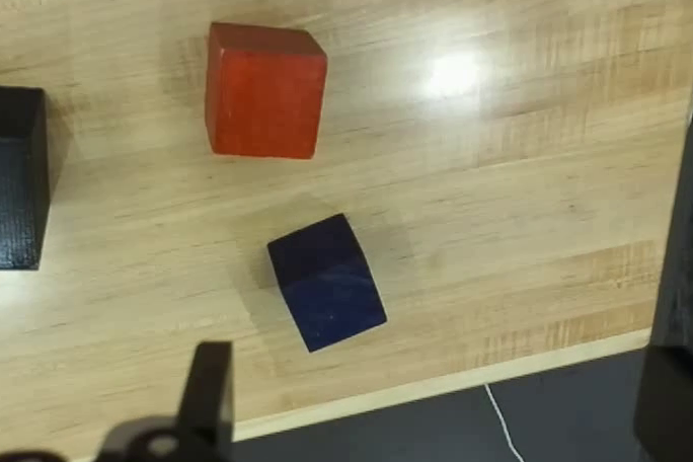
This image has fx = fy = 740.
[request] i wonder if the dark blue cube at pixel (x=327, y=283) is wider than 2 centimeters
(Y/N)
[reply] Y
[request] depth from camera for the red cube at pixel (x=267, y=91)
[reply] Close to 33.8 centimeters.
[request] Tell me the distance from the viewpoint to the dark blue cube at pixel (x=327, y=283).
[reply] I'd say 40.9 centimeters.
